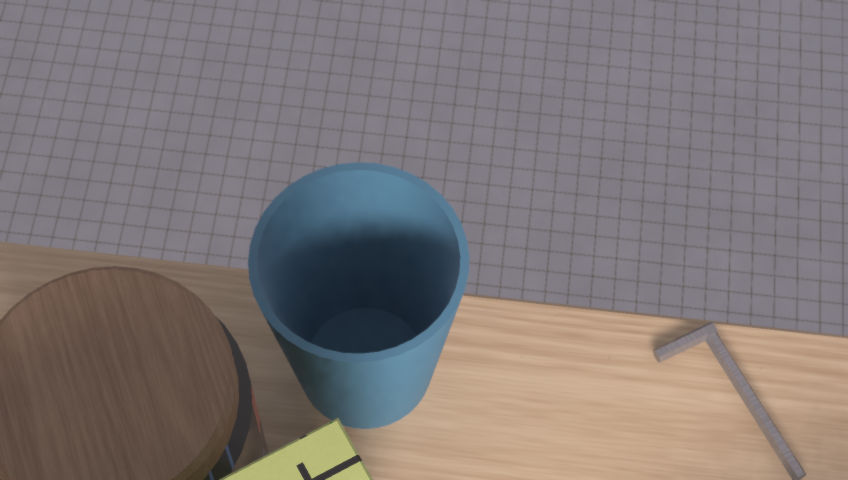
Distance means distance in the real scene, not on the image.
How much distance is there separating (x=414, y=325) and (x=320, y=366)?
9.2 centimetres

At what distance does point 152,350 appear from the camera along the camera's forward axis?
456mm

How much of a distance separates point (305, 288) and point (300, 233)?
0.110ft

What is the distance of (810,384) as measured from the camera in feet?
1.96

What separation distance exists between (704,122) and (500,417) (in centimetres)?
106.7

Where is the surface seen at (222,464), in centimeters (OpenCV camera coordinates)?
(-5.9, 6.6, 45.9)

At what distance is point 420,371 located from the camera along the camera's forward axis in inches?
21.11

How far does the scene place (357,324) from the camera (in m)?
0.60

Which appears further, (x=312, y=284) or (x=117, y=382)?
(x=312, y=284)

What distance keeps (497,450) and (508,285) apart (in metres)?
0.94

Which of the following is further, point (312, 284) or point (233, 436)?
point (312, 284)

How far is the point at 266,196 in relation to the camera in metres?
1.56

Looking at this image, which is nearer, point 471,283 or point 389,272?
point 389,272

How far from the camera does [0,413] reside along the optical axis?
0.45 metres

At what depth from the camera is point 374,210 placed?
547 millimetres

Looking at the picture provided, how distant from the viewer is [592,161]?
62.41 inches

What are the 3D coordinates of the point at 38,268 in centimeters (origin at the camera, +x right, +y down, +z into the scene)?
(-15.2, 1.1, 61.4)
